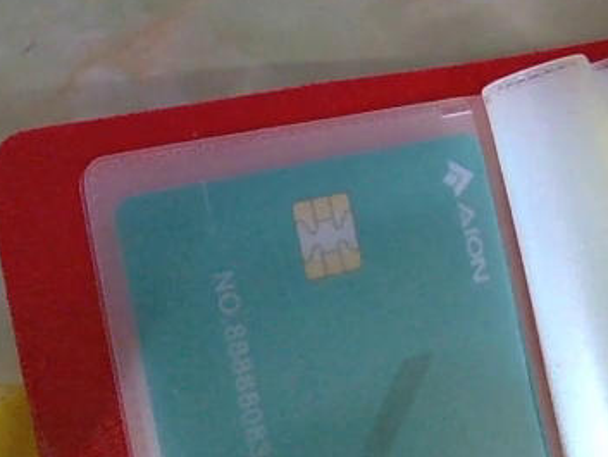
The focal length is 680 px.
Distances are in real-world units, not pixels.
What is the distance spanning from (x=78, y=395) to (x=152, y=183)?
3.0 centimetres

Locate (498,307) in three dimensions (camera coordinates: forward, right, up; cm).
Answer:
(10.2, 2.9, -1.2)

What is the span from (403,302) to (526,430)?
27 millimetres

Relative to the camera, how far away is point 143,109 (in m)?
0.108

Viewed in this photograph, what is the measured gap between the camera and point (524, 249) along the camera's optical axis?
101 millimetres

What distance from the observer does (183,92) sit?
10.9cm

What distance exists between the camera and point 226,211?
0.316 ft

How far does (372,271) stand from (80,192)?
42 millimetres

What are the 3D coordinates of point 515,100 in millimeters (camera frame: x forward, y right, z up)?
(98, 32, 19)

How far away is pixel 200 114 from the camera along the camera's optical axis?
98 mm

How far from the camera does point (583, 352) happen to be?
0.312ft

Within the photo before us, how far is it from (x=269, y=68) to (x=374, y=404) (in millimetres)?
55

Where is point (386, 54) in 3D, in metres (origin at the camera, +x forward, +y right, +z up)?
(0.111, 0.014, 0.029)

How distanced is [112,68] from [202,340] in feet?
0.149

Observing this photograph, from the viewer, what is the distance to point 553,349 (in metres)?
0.100

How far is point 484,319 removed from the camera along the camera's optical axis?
10.1 cm

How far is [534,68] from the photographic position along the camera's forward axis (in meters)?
0.102

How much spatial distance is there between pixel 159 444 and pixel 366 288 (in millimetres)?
35
